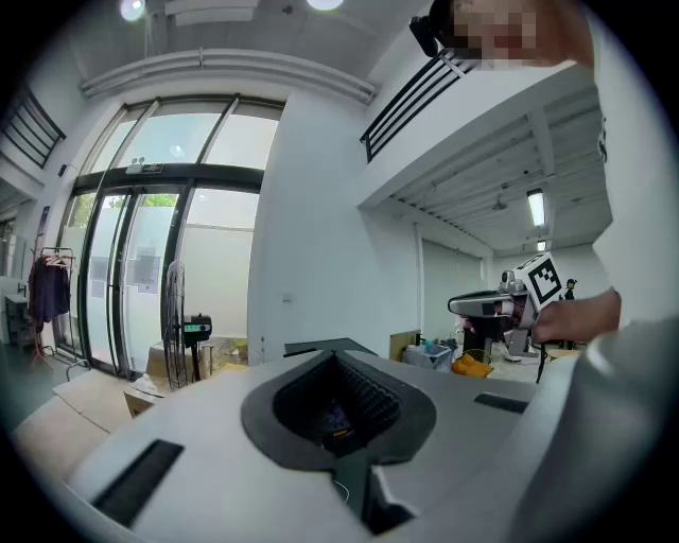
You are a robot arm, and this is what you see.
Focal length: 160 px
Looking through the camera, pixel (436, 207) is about 7.3 ft away.
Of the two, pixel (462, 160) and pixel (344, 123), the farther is pixel (344, 123).
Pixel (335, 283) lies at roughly 5.6 ft from the camera.
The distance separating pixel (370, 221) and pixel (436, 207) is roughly 4.1 ft.
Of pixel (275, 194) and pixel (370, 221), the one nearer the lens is pixel (275, 194).
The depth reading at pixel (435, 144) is 3.0 ft.
